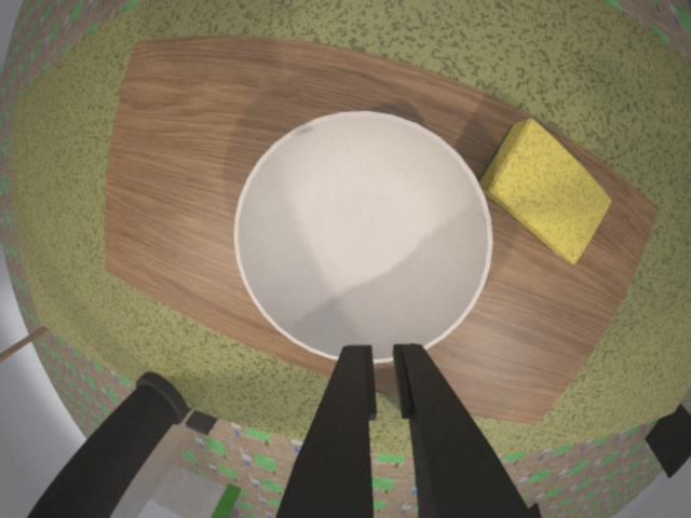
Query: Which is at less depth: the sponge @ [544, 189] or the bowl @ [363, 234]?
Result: The nearer one is the sponge.
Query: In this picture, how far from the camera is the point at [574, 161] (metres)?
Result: Looks like 0.138 m.
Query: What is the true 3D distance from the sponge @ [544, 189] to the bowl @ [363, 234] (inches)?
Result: Somewhere around 5.2 in.
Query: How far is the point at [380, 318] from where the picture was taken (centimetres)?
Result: Approximately 20.8 cm.
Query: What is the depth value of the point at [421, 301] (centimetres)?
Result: Looks like 19.9 cm.
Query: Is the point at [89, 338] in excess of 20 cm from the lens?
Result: Yep
